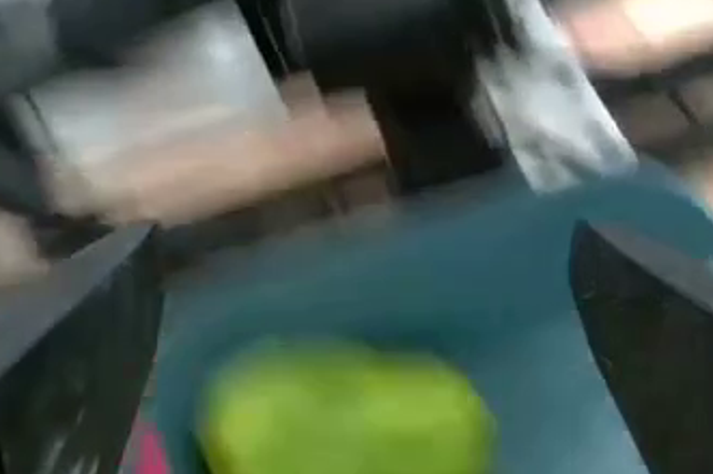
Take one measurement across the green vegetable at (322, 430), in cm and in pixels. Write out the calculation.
Real span ≈ 10.2 cm
Opposite edges: (201, 430), (494, 430)
Span in pixels = 494 − 201 = 293 px
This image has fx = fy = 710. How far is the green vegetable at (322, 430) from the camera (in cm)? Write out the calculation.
Depth = focal length × real span ÷ span in pixels = 710 × 10.2 ÷ 293 = 24.7 cm
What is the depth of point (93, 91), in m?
0.631
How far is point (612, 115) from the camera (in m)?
0.348
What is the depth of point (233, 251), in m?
0.398
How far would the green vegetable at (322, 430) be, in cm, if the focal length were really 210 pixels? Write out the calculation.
Depth = focal length × real span ÷ span in pixels = 210 × 10.2 ÷ 293 = 7.3 cm
